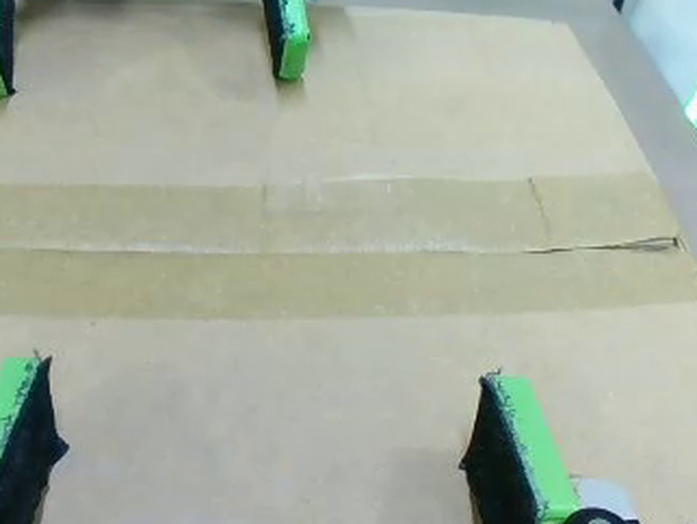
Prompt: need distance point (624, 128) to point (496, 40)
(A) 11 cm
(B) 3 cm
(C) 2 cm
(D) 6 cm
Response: D

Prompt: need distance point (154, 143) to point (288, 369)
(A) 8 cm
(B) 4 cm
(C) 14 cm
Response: A

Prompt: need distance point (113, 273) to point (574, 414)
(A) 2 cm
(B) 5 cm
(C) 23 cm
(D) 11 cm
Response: D

